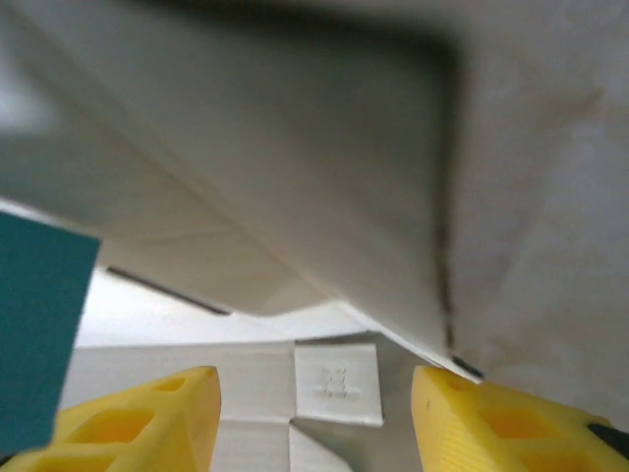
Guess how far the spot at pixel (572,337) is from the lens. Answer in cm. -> 11.3 centimetres.
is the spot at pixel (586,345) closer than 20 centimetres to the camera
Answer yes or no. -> Yes.
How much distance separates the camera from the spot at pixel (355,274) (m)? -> 0.138 metres.
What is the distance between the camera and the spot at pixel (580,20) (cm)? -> 13.0 centimetres.
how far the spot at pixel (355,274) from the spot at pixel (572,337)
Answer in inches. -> 2.7 inches.
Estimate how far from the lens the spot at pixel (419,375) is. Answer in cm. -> 8.9 centimetres.
